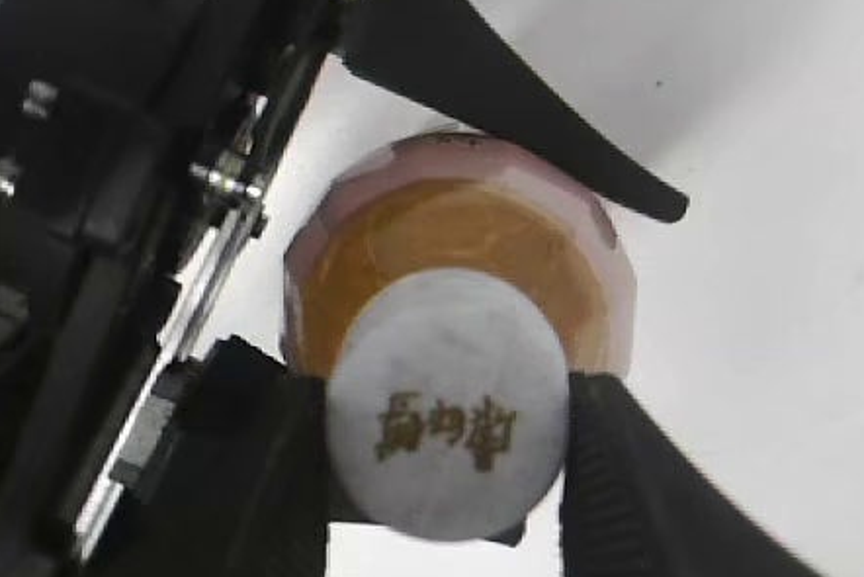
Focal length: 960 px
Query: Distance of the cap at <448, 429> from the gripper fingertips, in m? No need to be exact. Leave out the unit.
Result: 0.01
